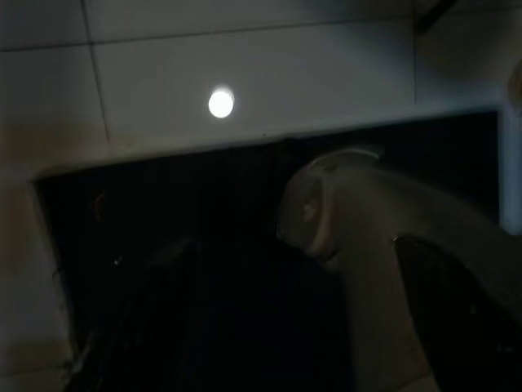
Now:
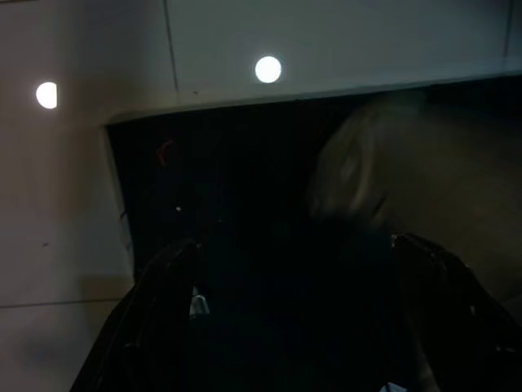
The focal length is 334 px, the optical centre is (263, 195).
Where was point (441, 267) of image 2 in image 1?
on the gripper
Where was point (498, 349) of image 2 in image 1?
on the gripper
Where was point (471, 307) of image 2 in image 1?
on the gripper
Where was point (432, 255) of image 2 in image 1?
on the gripper
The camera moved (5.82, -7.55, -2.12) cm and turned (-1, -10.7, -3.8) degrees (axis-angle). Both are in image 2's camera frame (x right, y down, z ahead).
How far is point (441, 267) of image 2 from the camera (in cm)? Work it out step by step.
Match in image 1: it moves with the camera, so can't triangulate
Depth by eye ≈ 8.6 cm
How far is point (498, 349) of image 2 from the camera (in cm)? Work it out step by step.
Match in image 1: it moves with the camera, so can't triangulate
Depth by eye ≈ 6.7 cm
